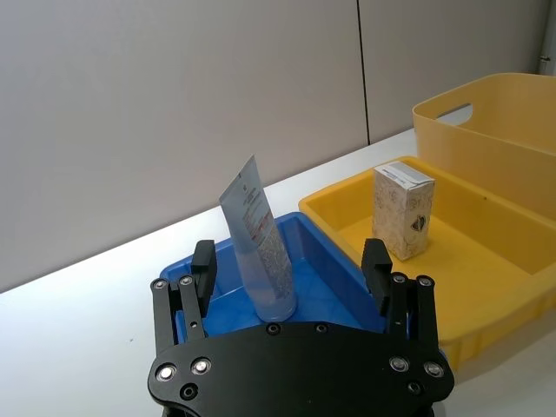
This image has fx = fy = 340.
<question>How far is it from point (210,323) over to the tube seen at (261,252), in centimeters?</question>
<answer>13.8</answer>
<question>Would you say the tube seen at (261,252) lies more than 10 centimeters from where the camera is?</question>
<answer>yes</answer>
<question>Estimate how far from the lens point (210,323) is. (in centimeters)</question>
<answer>37.5</answer>
<question>How far away does point (221,230) sit from the point where this was shot, in centimeters?</question>
<answer>51.1</answer>
<question>Which is more close to camera, point (291,291) or point (312,54)?</question>
<answer>point (291,291)</answer>
